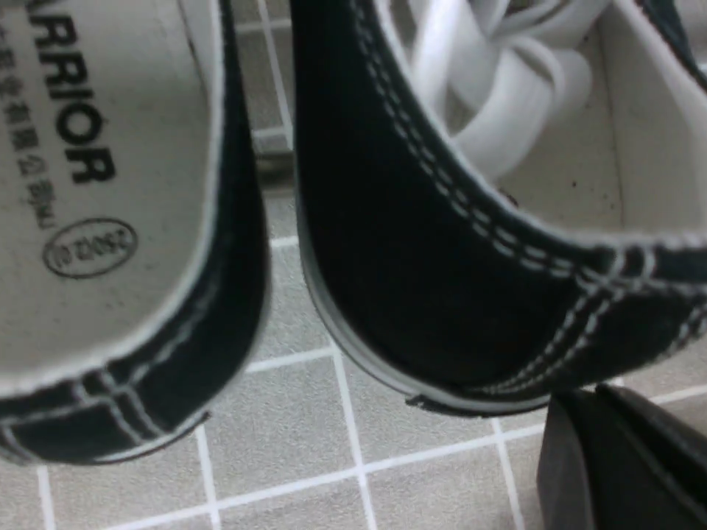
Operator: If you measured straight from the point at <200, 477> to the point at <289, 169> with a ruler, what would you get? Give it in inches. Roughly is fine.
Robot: About 4 inches, straight-line.
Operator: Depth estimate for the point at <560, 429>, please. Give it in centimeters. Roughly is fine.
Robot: Looks like 11 centimeters.
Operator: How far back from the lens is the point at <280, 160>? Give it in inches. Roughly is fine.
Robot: Looks like 9 inches.
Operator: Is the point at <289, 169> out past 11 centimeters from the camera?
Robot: Yes
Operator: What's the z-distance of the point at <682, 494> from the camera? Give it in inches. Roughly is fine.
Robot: That's 3 inches.
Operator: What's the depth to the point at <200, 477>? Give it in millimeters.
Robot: Somewhere near 205 millimeters.
